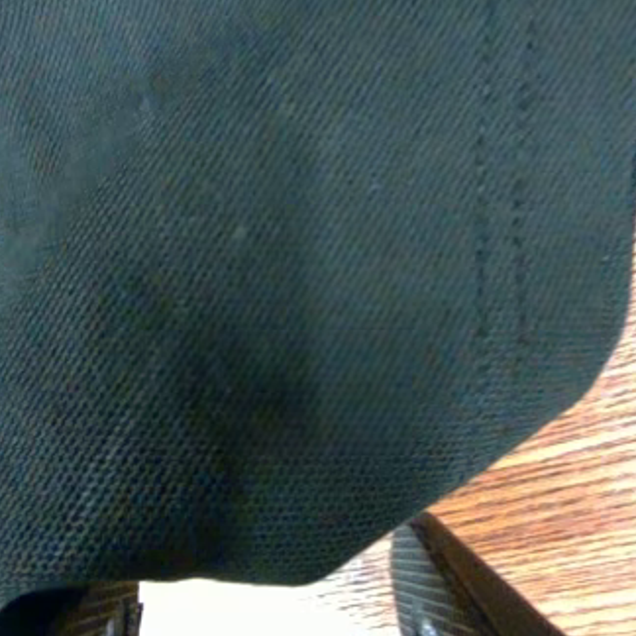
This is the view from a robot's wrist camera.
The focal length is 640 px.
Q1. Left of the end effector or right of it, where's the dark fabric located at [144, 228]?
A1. left

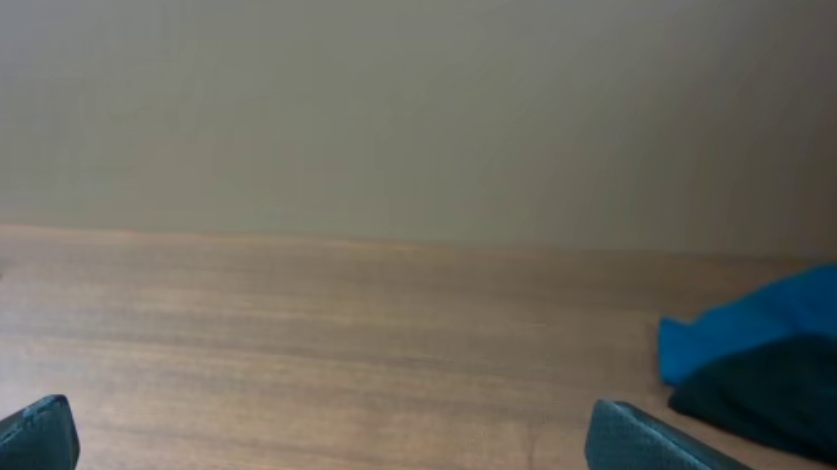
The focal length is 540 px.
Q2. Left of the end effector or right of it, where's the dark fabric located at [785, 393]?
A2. right

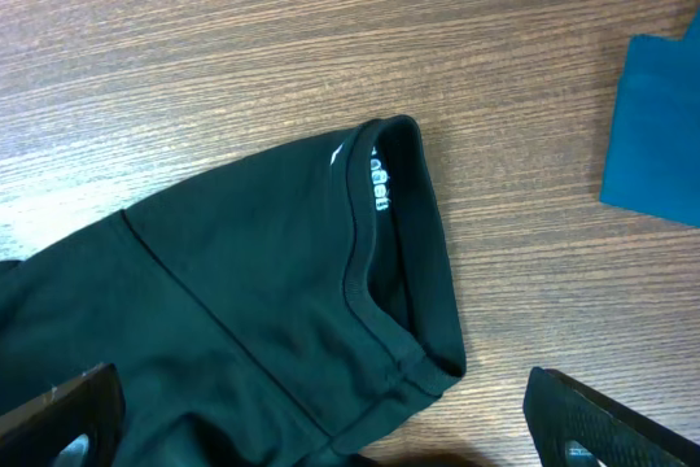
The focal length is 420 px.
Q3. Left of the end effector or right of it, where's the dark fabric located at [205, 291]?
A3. left

